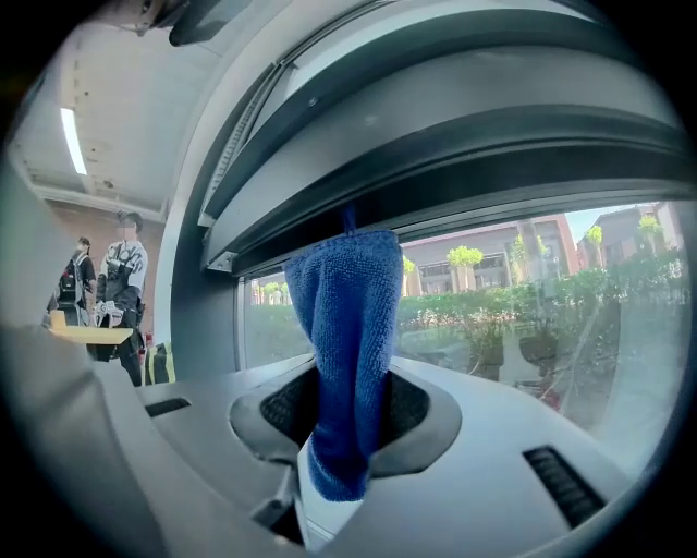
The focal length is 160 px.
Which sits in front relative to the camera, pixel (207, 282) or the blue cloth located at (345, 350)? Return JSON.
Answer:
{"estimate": "blue cloth located at (345, 350)"}
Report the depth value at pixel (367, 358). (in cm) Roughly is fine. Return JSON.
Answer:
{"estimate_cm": 7}
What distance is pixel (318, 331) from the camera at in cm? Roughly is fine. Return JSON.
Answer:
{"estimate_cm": 8}
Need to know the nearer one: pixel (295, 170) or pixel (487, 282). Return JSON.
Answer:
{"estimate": "pixel (295, 170)"}
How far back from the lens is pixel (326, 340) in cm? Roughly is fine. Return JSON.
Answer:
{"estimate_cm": 7}
